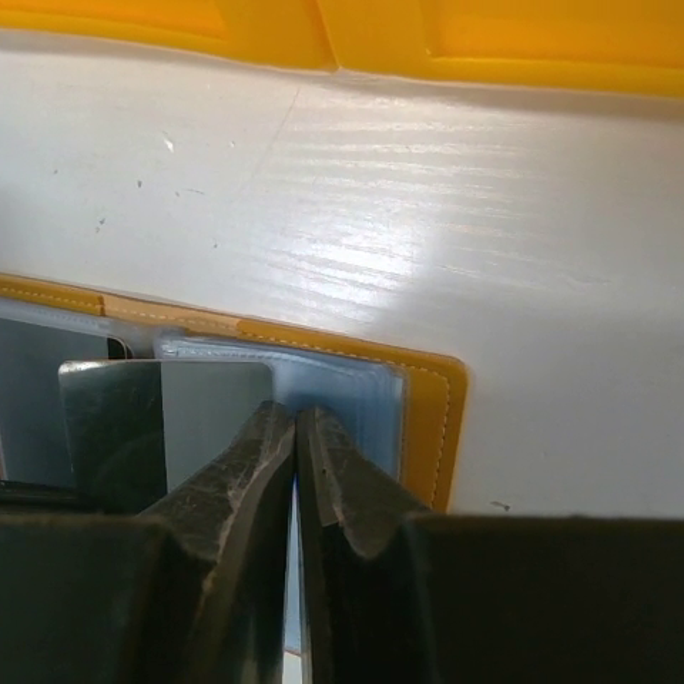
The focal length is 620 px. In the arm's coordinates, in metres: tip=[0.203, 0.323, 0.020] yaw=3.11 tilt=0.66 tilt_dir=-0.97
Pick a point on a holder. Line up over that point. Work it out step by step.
Holder: pixel (428, 413)
Going straight down, the gripper lands at: (302, 408)
Offset right in the picture ≈ 0.030 m
Offset up in the picture ≈ 0.002 m
Picture right, in the arm's axes = (cos(yaw), sin(yaw)) = (cos(3.11), sin(3.11)) = (-1.000, 0.032)
Picture up, in the arm's axes = (-sin(yaw), cos(yaw)) = (-0.032, -1.000)
Move = offset right · picture right + offset up · picture up = 0.030 · (-1.000, 0.032) + 0.002 · (-0.032, -1.000) = (-0.030, -0.001) m
New position = tip + move = (0.203, 0.323) + (-0.030, -0.001) = (0.173, 0.322) m
Length of the move = √((-0.030)² + (-0.001)²) = 0.030 m
Lined up before moving (within 0.02 m)? 0.030 ≥ 0.02, so no
